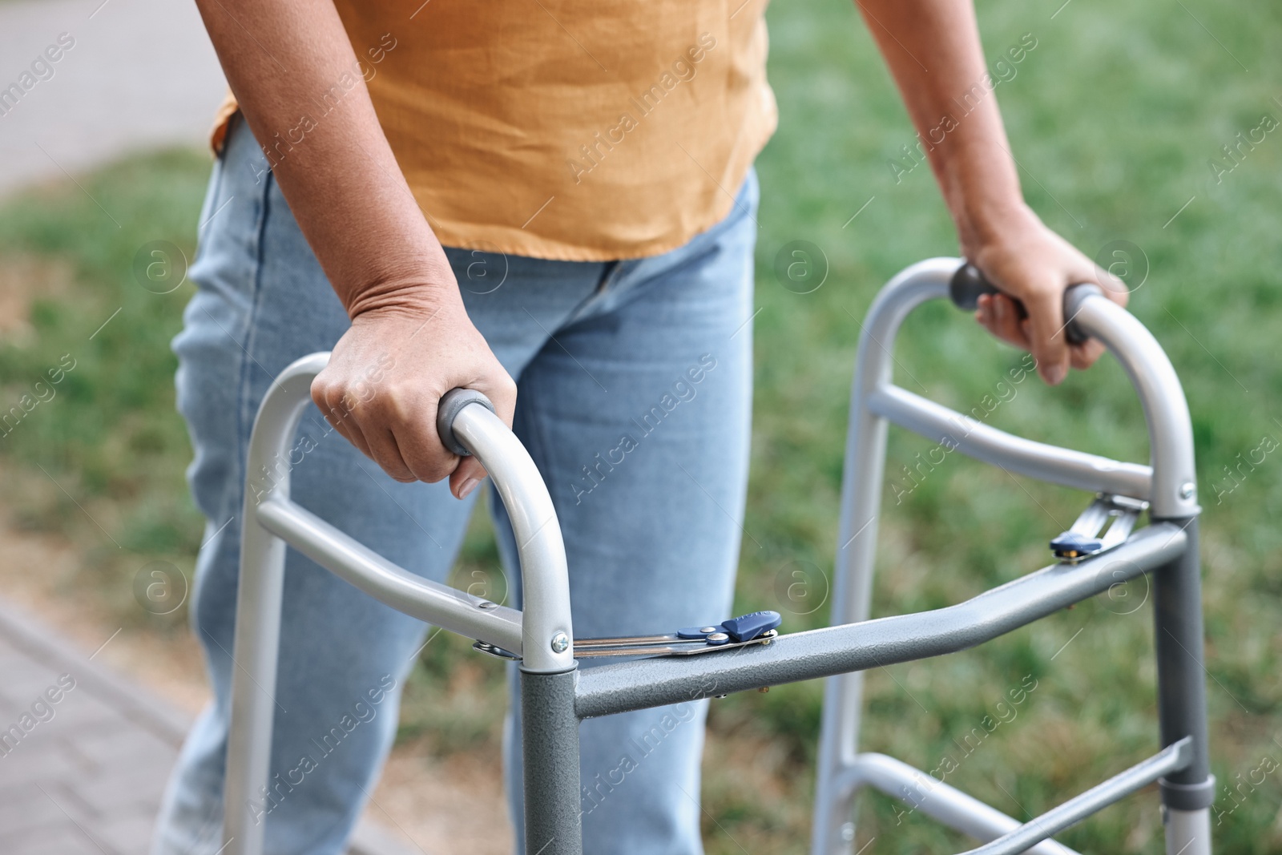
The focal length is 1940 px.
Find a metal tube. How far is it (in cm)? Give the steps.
Pixel: (873, 636)
Edges: (576, 707), (1186, 544)
Size in pixels = √((1186 − 576)² + (707 − 544)²) = 631 px
Real size ≈ 40.0 cm
Depth = focal length × real size ÷ size in pixels = 1940 × 40.0 ÷ 631 = 123.0 cm
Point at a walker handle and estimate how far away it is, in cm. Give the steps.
Pixel: (981, 286)
Edges: (949, 282), (1077, 310)
Size in pixels = √((1077 − 949)² + (310 − 282)²) = 131 px
Real size ≈ 10.5 cm
Depth = focal length × real size ÷ size in pixels = 1940 × 10.5 ÷ 131 = 155.5 cm
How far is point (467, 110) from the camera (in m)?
1.36
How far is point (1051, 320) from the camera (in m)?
1.48
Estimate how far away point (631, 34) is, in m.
1.39
